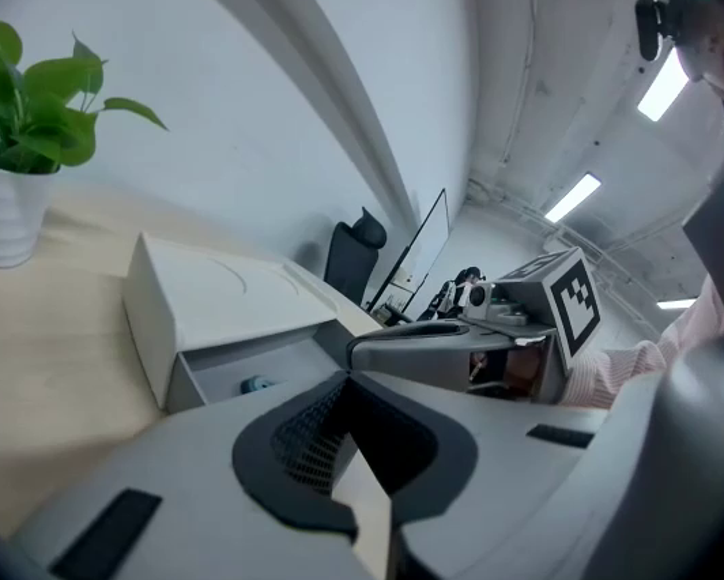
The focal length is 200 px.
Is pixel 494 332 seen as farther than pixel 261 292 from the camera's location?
No

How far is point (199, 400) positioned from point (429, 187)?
2.099 meters

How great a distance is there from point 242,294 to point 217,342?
84 mm

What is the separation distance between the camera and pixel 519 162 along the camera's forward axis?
230.7 cm

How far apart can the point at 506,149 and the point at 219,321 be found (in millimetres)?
3193

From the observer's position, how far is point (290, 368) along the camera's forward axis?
250mm

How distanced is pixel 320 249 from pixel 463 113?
195.4 centimetres

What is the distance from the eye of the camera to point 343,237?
107.1 cm

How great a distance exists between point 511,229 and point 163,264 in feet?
15.754

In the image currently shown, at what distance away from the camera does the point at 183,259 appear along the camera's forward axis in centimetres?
17.0

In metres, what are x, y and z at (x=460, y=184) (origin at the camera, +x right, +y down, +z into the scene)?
(1.567, -1.610, 2.796)

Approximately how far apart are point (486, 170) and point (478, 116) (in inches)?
41.72

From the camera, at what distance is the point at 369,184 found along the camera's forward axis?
4.202ft

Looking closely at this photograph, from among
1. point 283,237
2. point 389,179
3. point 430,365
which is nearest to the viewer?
point 430,365

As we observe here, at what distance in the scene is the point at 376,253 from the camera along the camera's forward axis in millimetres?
1443

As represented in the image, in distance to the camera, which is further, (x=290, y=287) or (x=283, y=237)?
(x=283, y=237)

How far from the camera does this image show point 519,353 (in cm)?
11.9

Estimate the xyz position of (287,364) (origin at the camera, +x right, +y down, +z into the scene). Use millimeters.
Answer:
(-95, 98, 251)

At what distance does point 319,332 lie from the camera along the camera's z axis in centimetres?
34.0

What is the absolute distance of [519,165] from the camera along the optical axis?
2355 millimetres

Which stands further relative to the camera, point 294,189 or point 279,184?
point 294,189

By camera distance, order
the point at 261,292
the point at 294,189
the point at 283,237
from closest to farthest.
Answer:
the point at 261,292
the point at 294,189
the point at 283,237

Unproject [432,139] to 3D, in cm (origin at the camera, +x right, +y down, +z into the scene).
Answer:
(55.2, -112.3, 127.8)
